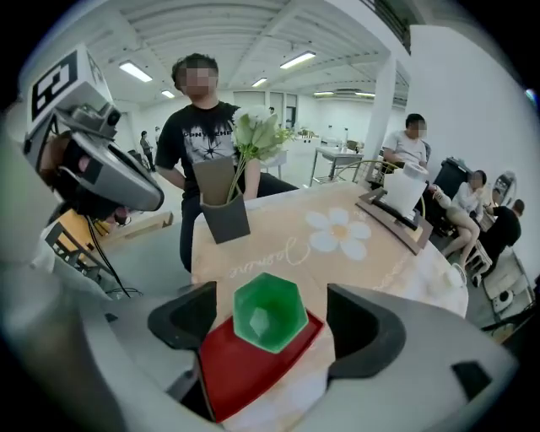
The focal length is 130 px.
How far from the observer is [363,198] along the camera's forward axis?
34.8 cm

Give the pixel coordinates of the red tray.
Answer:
(240, 375)

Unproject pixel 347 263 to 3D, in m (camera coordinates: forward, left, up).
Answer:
(0.225, -0.153, -0.087)

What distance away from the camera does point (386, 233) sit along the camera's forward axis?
0.276m

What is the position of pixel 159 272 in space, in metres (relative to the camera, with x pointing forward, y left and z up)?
(0.770, 0.877, -0.418)

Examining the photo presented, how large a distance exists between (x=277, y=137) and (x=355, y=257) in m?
0.287

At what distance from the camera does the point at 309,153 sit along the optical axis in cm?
374.2

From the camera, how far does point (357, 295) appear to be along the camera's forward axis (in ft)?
0.186

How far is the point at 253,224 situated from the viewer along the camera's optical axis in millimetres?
311

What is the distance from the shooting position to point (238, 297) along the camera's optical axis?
0.357 feet

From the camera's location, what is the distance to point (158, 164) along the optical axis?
20.57 inches

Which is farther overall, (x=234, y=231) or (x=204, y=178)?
(x=234, y=231)

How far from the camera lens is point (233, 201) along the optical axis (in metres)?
0.235

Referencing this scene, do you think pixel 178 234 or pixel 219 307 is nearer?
pixel 219 307

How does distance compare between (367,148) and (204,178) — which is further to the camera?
(367,148)

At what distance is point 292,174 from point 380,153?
1793 millimetres

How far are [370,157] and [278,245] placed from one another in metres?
2.455

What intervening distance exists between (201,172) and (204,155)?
0.403 meters
